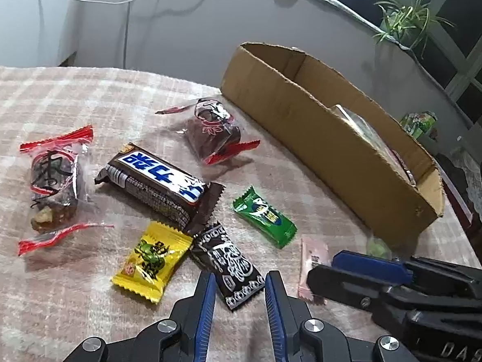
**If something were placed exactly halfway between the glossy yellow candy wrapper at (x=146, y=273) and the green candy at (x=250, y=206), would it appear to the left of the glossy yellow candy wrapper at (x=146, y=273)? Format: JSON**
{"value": "no"}

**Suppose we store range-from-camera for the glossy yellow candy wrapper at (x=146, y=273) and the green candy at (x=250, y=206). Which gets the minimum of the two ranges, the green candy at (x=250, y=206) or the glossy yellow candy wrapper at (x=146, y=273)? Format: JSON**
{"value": "the glossy yellow candy wrapper"}

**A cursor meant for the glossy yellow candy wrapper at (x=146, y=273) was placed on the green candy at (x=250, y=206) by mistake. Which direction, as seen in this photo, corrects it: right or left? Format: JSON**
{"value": "left"}

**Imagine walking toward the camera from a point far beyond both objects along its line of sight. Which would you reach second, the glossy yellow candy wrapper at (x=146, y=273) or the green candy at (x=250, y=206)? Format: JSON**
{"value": "the glossy yellow candy wrapper"}

